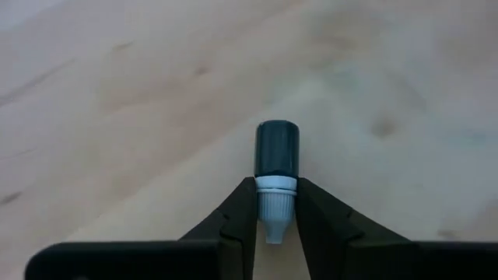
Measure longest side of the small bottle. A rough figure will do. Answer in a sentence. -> The actual length of the small bottle is close to 5 cm.
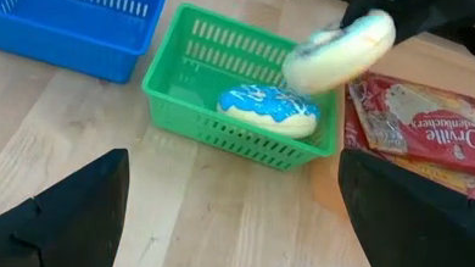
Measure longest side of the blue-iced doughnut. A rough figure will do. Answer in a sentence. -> The actual length of the blue-iced doughnut is close to 8 cm.
